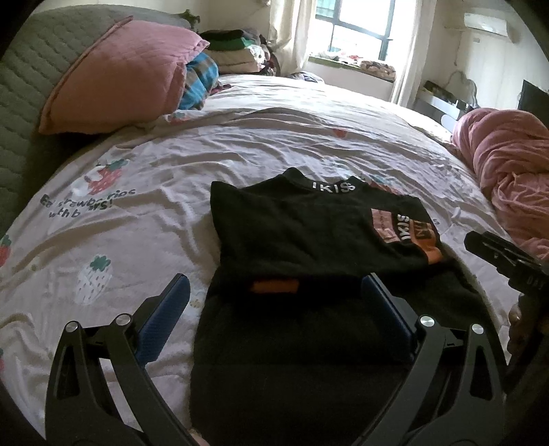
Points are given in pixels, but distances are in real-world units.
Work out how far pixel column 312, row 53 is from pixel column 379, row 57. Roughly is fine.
roughly 54 inches

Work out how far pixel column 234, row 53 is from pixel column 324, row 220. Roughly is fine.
roughly 65 inches

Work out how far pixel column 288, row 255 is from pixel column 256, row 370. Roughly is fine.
roughly 5 inches

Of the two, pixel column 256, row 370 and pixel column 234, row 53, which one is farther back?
pixel column 234, row 53

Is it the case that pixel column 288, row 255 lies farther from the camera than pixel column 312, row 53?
no

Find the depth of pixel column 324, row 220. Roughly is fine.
roughly 12 inches

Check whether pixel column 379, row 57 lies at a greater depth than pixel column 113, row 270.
yes

